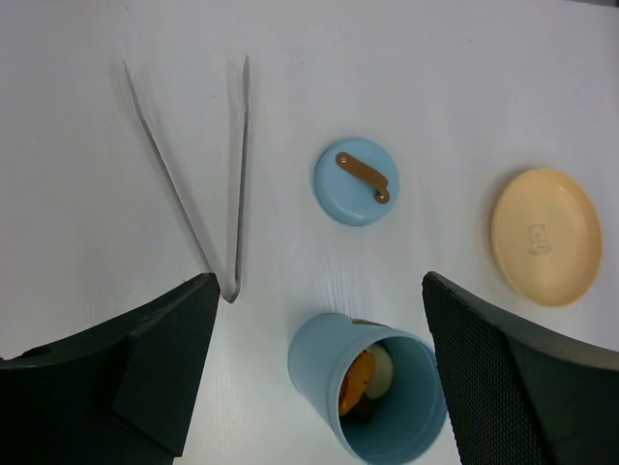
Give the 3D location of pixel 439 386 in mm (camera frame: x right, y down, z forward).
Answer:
(109, 133, 328)

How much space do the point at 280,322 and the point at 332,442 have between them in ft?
0.50

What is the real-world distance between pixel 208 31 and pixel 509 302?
53.4 centimetres

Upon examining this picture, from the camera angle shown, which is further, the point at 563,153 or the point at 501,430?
the point at 563,153

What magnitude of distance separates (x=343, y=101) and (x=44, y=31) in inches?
13.31

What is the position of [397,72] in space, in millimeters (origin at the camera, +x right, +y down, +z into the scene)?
(115, -222, 518)

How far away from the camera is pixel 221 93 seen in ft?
1.45

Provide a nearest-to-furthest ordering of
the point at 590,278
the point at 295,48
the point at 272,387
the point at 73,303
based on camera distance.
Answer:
the point at 73,303, the point at 272,387, the point at 295,48, the point at 590,278

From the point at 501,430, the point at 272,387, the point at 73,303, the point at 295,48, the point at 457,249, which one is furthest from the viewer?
the point at 457,249

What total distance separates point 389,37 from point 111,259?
45.3 centimetres

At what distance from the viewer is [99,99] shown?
1.319 ft

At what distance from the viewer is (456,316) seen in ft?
0.37

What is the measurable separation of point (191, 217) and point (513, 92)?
511mm

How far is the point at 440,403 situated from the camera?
0.32 m

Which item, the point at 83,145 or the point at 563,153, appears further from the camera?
the point at 563,153

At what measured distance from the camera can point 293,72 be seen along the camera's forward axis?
0.47 m

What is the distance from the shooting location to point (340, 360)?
0.30m

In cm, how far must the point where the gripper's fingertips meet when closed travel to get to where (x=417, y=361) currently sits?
25.3

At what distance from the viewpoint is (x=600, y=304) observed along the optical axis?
0.58 m

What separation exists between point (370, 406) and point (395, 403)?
0.03 meters

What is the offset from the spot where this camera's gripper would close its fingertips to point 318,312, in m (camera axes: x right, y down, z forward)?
(0.004, 0.075, 0.301)

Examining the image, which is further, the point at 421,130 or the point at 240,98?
the point at 421,130

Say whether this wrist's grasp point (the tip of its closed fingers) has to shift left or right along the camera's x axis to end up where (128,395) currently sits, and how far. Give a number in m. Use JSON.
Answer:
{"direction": "left", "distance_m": 0.042}

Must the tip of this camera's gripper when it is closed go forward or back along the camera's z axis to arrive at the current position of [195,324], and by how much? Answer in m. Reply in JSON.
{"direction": "back", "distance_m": 0.023}

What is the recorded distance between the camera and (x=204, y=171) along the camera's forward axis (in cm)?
42.6

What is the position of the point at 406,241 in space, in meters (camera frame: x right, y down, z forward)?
(0.121, 0.011, 0.495)

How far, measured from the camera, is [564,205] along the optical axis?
1.883 ft
